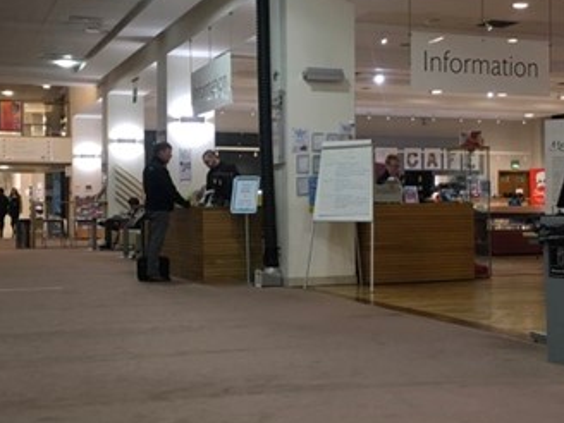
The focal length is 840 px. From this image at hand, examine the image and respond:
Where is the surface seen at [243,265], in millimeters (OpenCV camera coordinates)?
(-415, 579, 8958)

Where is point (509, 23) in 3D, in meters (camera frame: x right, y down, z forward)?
(3.39, -2.80, 12.46)

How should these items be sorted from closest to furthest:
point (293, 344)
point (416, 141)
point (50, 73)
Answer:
point (293, 344), point (50, 73), point (416, 141)

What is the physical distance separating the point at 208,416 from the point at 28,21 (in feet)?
31.9

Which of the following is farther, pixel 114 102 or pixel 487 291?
pixel 114 102

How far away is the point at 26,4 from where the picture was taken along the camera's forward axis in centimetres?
1078

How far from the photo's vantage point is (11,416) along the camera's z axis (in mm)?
3401

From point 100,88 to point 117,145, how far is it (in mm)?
1940

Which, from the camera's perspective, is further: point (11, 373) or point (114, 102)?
point (114, 102)

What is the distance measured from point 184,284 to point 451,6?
18.0 feet

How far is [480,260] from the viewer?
9.91 meters

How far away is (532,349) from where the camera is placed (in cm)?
481

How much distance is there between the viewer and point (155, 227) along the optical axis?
8959 mm

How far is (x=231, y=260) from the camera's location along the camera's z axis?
29.4 ft

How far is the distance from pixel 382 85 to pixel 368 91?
1.20m

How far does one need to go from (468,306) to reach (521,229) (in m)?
6.99

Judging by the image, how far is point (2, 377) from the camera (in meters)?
4.14

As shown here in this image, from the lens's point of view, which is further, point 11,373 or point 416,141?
point 416,141

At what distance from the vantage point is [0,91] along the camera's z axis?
79.4ft

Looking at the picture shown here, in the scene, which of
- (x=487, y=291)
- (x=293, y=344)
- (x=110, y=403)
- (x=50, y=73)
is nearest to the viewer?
(x=110, y=403)

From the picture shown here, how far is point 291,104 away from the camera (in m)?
8.30

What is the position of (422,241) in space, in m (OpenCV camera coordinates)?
(1.45, 0.31, 8.70)

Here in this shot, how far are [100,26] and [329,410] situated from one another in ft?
32.3
